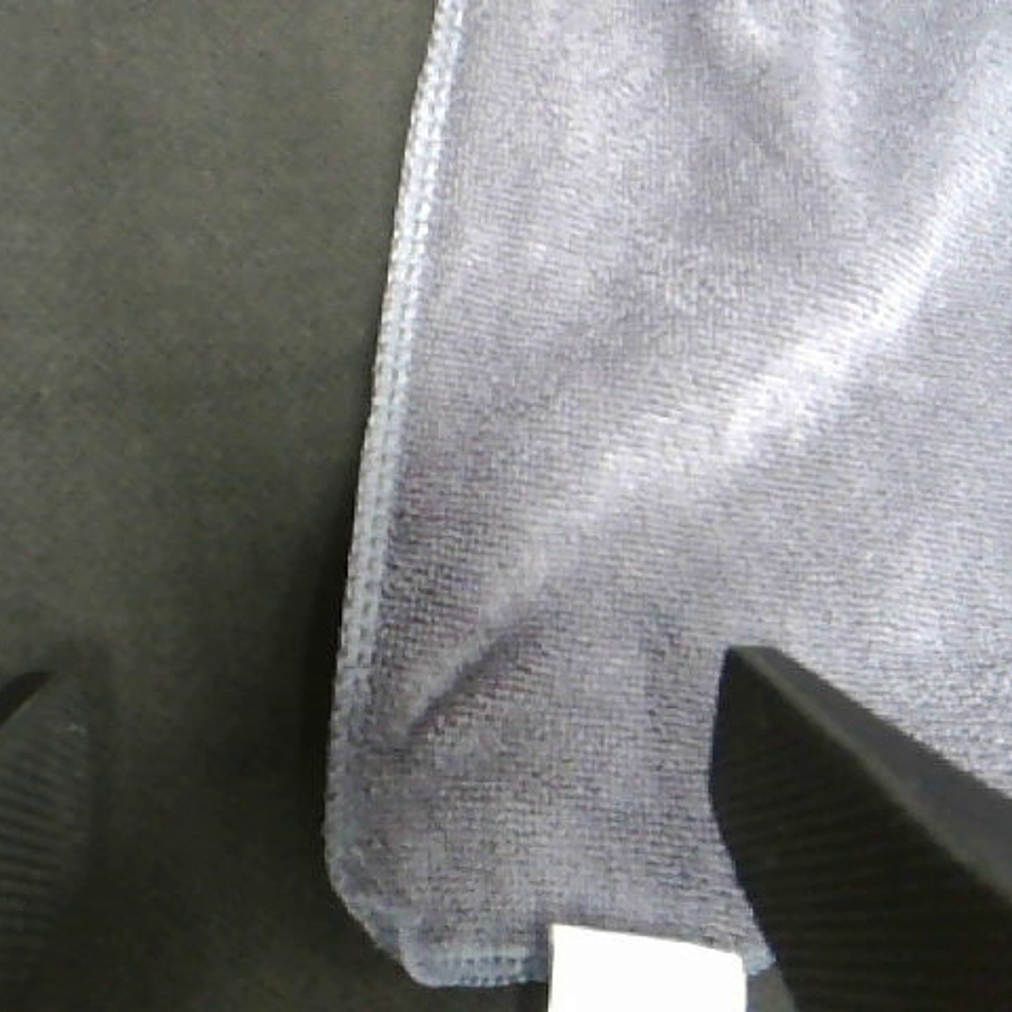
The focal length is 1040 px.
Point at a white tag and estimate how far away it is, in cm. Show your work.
Pixel: (646, 968)
Endpoints: (549, 967), (745, 967)
Apparent size = 745 - 549 = 196 px
Physical size ~ 2.9 cm
Distance = focal length * physical size / apparent size = 1040 * 2.9 / 196 = 15.4 cm
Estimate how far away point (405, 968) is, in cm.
14.5
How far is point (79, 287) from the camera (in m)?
0.155
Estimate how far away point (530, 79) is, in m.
0.174
